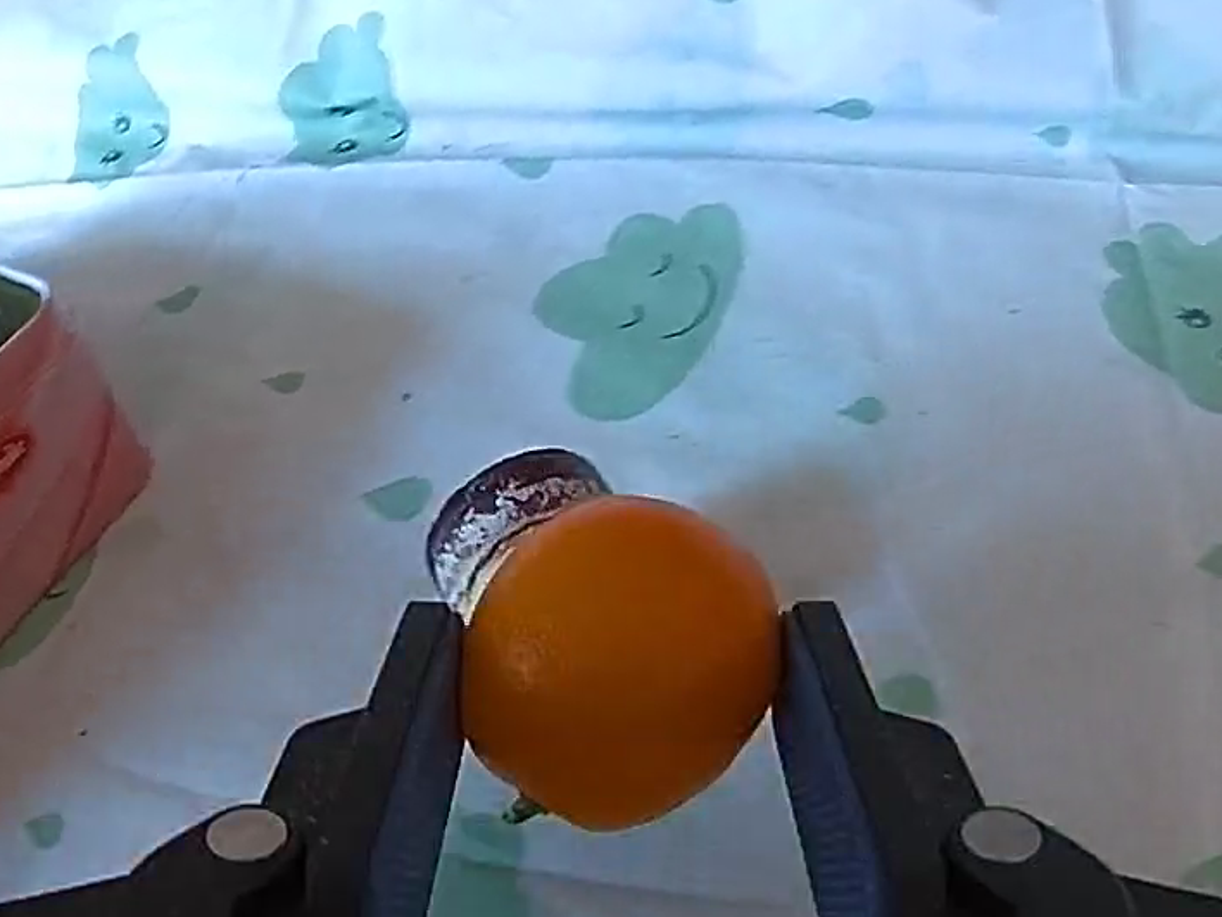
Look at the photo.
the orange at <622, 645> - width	1.3 inches.
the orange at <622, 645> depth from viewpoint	4.1 inches.
